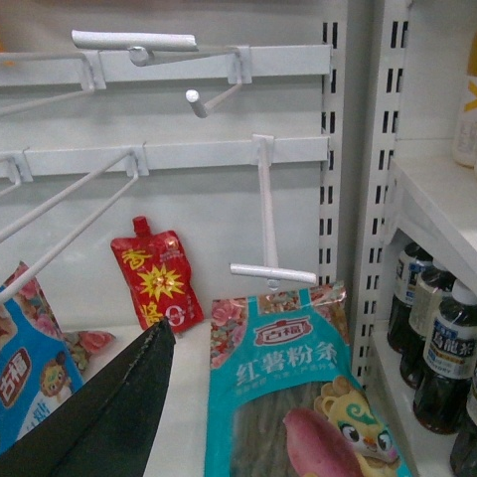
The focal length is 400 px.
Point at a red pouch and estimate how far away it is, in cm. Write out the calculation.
Position in the image: (155, 267)
Endpoints: (129, 285), (188, 263)
Apparent size = √((188 − 129)² + (285 − 263)²) = 63 px
Physical size ≈ 8.8 cm
Depth = focal length × physical size ÷ apparent size = 400 × 8.8 ÷ 63 = 55.9 cm
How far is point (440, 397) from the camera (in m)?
0.471
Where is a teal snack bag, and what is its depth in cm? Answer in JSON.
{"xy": [25, 373], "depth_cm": 31.9}
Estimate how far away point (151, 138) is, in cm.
46.5
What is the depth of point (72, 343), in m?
0.505
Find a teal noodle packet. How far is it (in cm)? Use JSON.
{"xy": [290, 412], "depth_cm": 40.8}
